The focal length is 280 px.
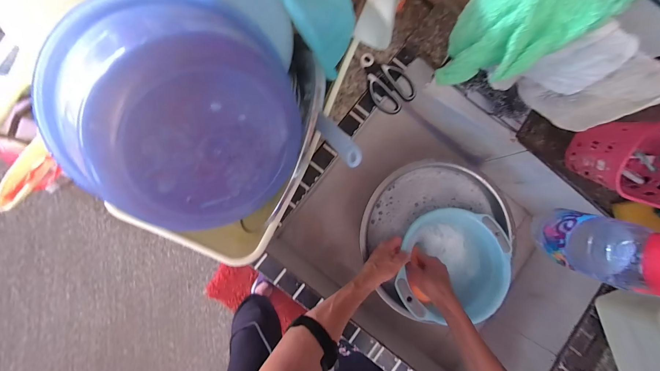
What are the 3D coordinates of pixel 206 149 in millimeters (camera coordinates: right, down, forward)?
(-103, -30, 230)

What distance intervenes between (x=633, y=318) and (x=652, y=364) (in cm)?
7.5

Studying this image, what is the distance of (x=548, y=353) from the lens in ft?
1.884

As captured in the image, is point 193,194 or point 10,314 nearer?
point 193,194

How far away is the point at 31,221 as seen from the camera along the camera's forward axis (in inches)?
41.71

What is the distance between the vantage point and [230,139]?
0.239 meters

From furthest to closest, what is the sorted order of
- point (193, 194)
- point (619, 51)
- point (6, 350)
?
point (6, 350), point (619, 51), point (193, 194)

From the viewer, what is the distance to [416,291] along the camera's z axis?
550 mm

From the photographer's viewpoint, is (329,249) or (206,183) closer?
(206,183)

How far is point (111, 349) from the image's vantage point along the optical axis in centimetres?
107.9

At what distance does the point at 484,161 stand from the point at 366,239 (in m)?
0.381

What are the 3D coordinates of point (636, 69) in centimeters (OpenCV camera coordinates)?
(31.3, -11.9, 28.4)

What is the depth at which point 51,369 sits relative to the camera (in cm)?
104.0

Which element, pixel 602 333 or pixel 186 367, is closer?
pixel 602 333

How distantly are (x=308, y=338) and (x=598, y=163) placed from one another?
510 mm

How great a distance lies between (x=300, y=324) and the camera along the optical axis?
1.259ft

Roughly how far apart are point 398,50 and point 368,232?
1.233 feet

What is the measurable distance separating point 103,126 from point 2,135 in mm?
242

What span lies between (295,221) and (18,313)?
121.3 centimetres

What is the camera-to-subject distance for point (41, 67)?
0.695 ft

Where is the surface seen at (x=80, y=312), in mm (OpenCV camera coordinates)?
(-965, 492, 1072)

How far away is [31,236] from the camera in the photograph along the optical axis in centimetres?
106.3

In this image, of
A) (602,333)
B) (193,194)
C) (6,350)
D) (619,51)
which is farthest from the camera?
(6,350)
